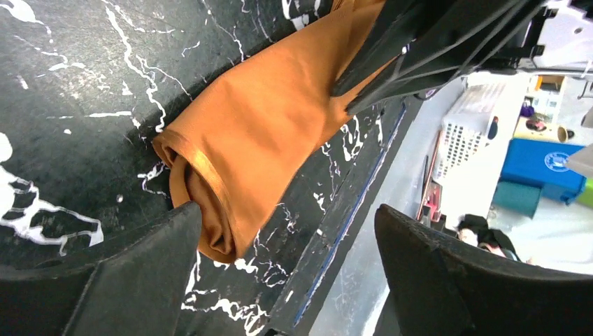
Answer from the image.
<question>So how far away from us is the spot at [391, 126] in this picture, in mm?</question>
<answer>Depth: 449mm.</answer>
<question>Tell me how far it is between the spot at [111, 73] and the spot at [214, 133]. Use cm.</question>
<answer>Roughly 5.2cm.</answer>
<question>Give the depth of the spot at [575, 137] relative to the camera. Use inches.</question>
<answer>Estimated at 95.9in.</answer>
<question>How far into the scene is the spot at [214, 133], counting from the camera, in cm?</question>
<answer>Its depth is about 15.6cm.</answer>
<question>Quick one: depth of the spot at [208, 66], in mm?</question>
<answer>Roughly 167mm from the viewpoint.</answer>
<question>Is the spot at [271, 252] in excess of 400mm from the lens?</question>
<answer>No</answer>
